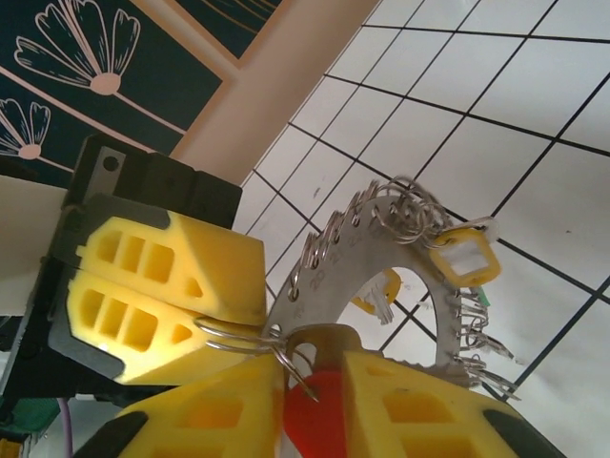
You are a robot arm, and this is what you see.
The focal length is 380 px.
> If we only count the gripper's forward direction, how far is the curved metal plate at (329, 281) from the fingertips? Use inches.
Still 1.1 inches.
